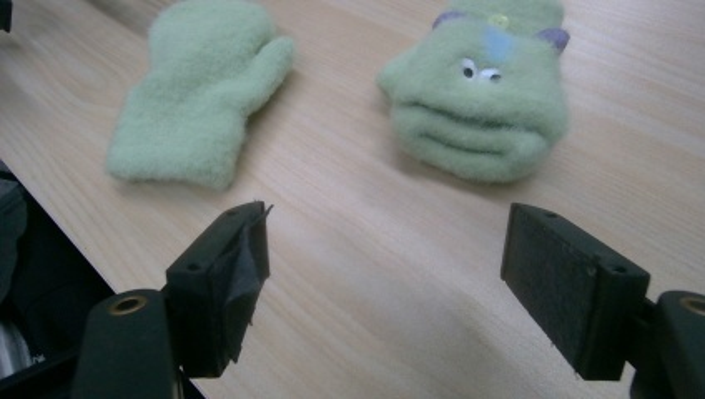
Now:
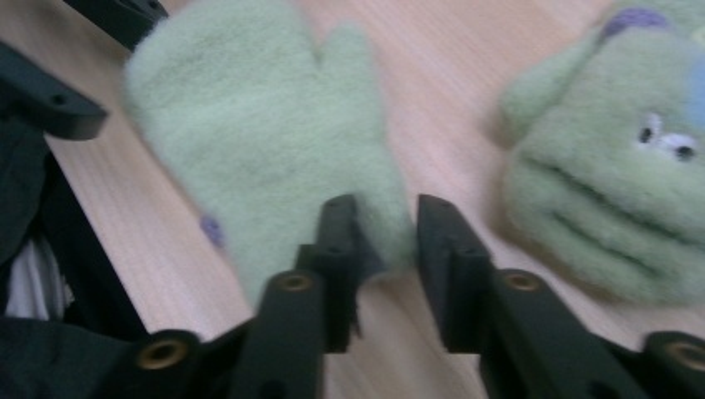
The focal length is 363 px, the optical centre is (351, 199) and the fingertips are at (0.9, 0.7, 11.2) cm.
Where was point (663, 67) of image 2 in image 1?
[465, 32]
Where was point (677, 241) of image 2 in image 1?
[505, 127]
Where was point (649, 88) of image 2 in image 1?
[458, 44]
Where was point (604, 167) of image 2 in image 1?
[444, 92]
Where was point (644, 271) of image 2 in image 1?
[496, 156]
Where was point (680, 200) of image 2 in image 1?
[497, 99]
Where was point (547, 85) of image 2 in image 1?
[405, 65]
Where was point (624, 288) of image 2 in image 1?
[489, 171]
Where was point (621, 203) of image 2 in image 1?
[463, 112]
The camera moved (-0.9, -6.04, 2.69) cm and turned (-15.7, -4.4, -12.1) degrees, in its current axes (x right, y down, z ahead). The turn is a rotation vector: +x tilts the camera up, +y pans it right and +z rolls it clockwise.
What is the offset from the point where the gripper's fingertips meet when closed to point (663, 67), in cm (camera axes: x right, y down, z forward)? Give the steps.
In image 1: (465, 32)
Lens distortion: small
Corrected for the turn = (465, 32) rotated by (15.7, 4.4, 12.1) degrees = (573, -78)
Parallax in y = -78 - 67 = -145 px
Pixels from centre = -78 - 199 = -277 px
Depth = (focal length * move down - pixels from centre * move ahead) / parallax = (363 * (-6.04) - (-277) * 2.69) / (-145) = (-2192.52 - (-745.13)) / (-145) = -1447.39 / (-145) = 10.0 cm
Right of the camera = (x - centre x) * depth / focal length = (663 - 351) * 10.0 / 363 = 8.6 cm
Down from the camera = (y - centre y) * depth / focal length = (67 - 199) * 10.0 / 363 = -3.6 cm
Offset = (right, down, depth) - fingertips = (8.6, -3.6, 10.0) - (0.9, 0.7, 11.2) = (7.7, -4.3, -1.2) cm
Between the fingers? no
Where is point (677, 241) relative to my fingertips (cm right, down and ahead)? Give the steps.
In image 1: (505, 127)
Lens distortion: small
Corrected for the turn = (505, 127) rotated by (15.7, 4.4, 12.1) degrees = (579, 54)
Parallax in y = 54 - 241 = -187 px
Pixels from centre = 54 - 199 = -145 px
Depth = (focal length * move down - pixels from centre * move ahead) / parallax = (363 * (-6.04) - (-145) * 2.69) / (-187) = (-2192.52 - (-390.05)) / (-187) = -1802.47 / (-187) = 9.6 cm
Right of the camera = (x - centre x) * depth / focal length = (677 - 351) * 9.6 / 363 = 8.6 cm
Down from the camera = (y - centre y) * depth / focal length = (241 - 199) * 9.6 / 363 = 1.1 cm
Offset = (right, down, depth) - fingertips = (8.6, 1.1, 9.6) - (0.9, 0.7, 11.2) = (7.7, 0.4, -1.6) cm
Between the fingers? no
